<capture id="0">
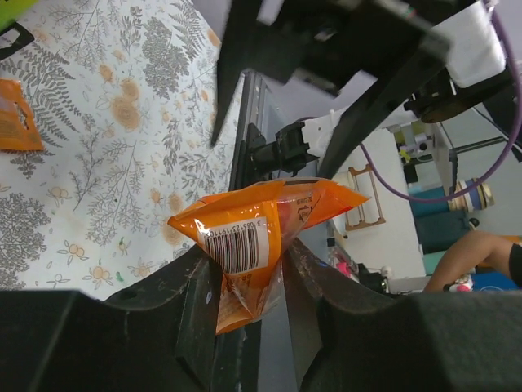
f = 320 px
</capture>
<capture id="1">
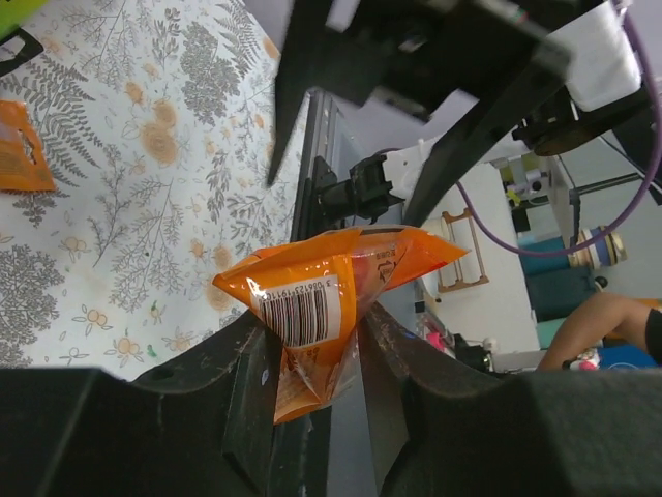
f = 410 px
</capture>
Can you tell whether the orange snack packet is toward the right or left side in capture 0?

left

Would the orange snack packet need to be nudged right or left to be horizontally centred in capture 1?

right

